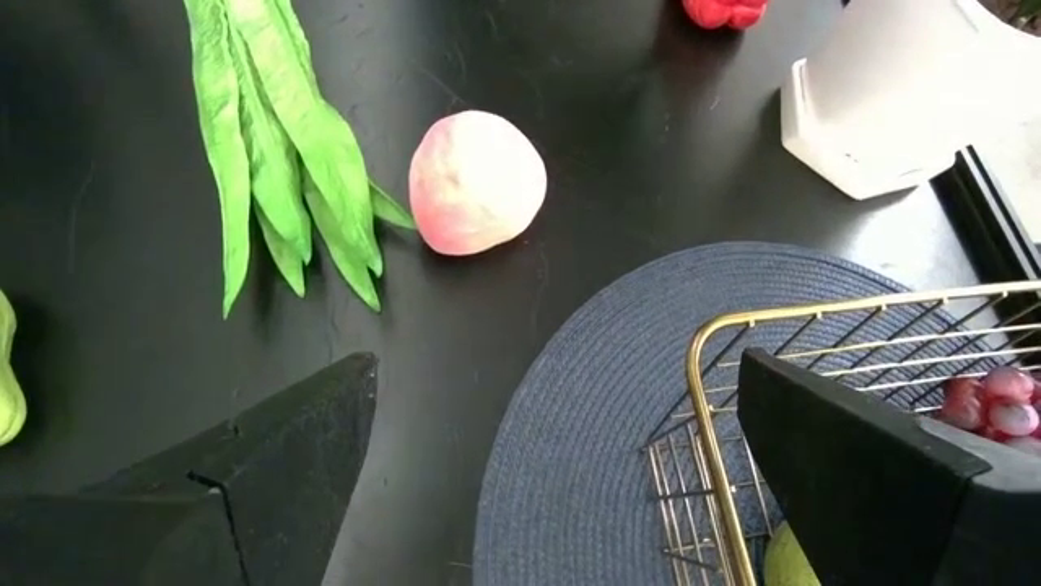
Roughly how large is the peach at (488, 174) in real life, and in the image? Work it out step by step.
Real span ≈ 7.4 cm
Endpoints: (410, 203), (539, 157)
Span in pixels = sqrt((539 - 410)^2 + (203 - 157)^2) = 137 px
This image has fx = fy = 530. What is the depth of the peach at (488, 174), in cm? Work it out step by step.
Depth = focal length * real span / span in pixels = 530 * 7.4 / 137 = 28.6 cm
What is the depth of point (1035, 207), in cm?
37.7
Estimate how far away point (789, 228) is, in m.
0.359
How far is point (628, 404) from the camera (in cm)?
29.5
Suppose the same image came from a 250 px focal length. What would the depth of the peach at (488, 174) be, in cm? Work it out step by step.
Depth = focal length * real span / span in pixels = 250 * 7.4 / 137 = 13.5 cm
